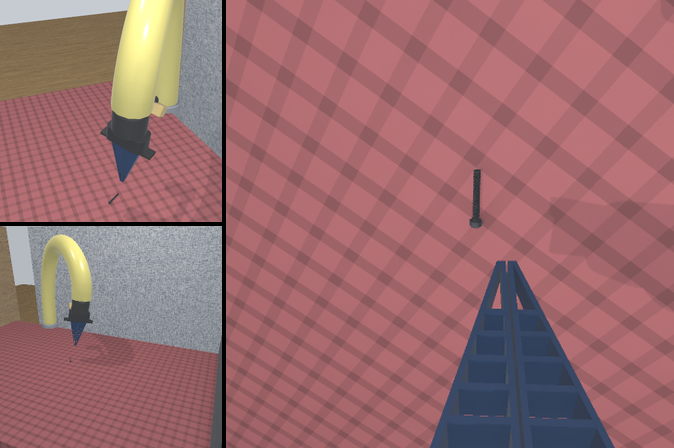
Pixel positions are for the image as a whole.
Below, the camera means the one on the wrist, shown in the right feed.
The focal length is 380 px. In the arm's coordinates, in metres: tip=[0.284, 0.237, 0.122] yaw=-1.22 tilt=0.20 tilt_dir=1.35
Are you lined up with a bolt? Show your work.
Bolt: pixel (477, 188)
Spot straight below the gripper: (519, 200)
Error right in the picture ≈ -0.023 m
Error up in the picture ≈ 0.007 m
Picture right, in the arm's axes = (cos(yaw), sin(yaw)) = (cos(-1.22), sin(-1.22)) = (0.344, -0.939)
Picture up, in the arm's axes = (-sin(yaw), cos(yaw)) = (0.939, 0.344)
Move = error right × picture right + error up × picture up = -0.023 × (0.344, -0.939) + 0.007 × (0.939, 0.344) = (-0.001, 0.024) m
New position = tip + move = (0.284, 0.237) + (-0.001, 0.024) = (0.283, 0.261) m
Distance to move = √((-0.001)² + 0.024²) = 0.024 m
Lined up (within 0.02 m)? 0.024 ≥ 0.02, so no
